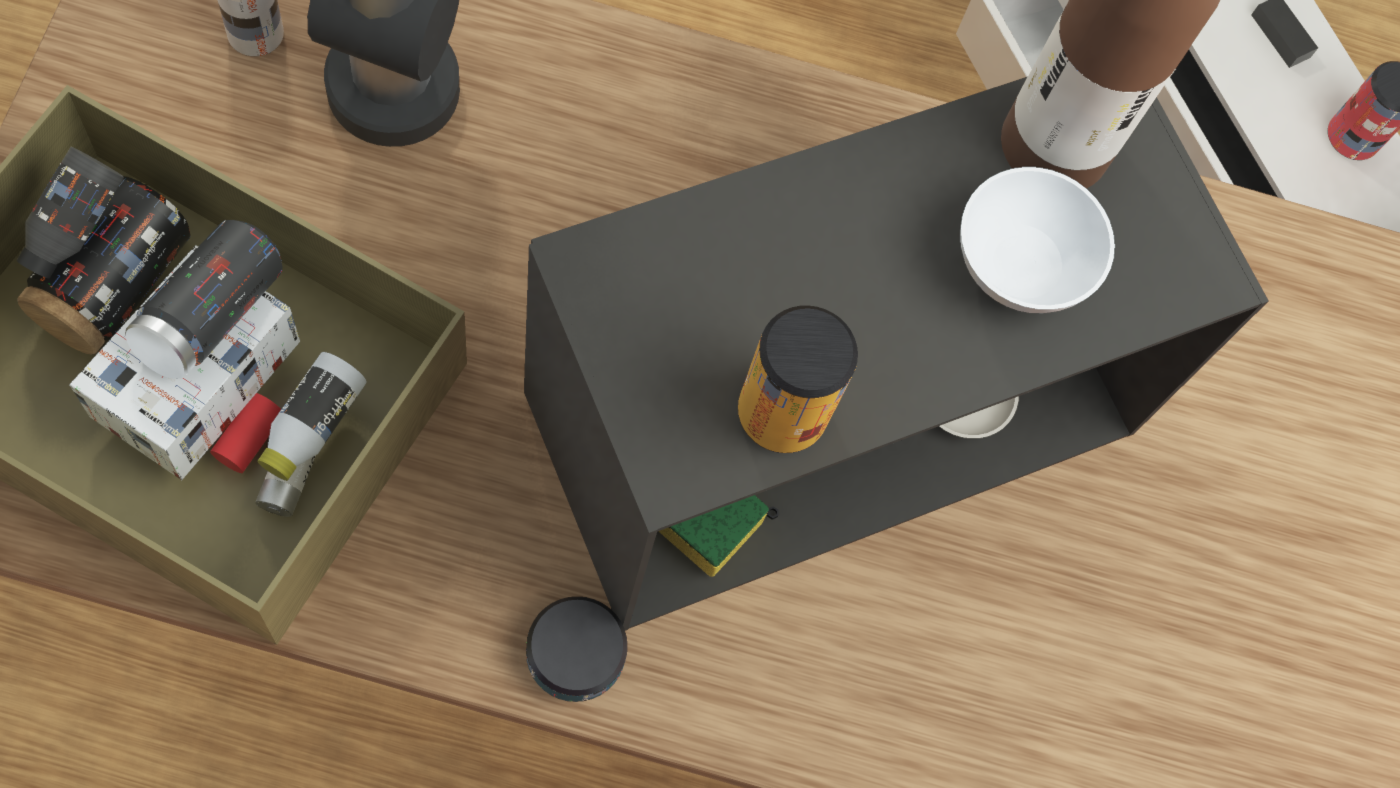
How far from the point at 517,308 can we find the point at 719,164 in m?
0.245

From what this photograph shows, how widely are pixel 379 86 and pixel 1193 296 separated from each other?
2.452ft

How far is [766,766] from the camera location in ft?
4.941

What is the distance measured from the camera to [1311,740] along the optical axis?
1.564m

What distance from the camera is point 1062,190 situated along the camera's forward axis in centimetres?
133.3

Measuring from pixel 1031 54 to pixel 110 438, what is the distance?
4.504ft

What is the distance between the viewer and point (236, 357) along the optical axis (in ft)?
4.844

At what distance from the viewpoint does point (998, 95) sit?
1.398 meters

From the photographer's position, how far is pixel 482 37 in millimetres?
1724

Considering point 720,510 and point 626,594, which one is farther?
point 720,510

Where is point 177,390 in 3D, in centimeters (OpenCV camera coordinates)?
(-43.0, -0.3, 146.1)

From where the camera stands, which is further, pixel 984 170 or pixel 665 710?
pixel 665 710

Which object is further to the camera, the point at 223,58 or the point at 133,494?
the point at 223,58

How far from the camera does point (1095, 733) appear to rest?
1.546 m

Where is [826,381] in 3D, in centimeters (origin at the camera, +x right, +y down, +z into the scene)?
(8.3, -0.8, 116.5)

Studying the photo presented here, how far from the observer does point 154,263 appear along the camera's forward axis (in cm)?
154.3

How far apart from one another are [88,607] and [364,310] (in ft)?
3.290
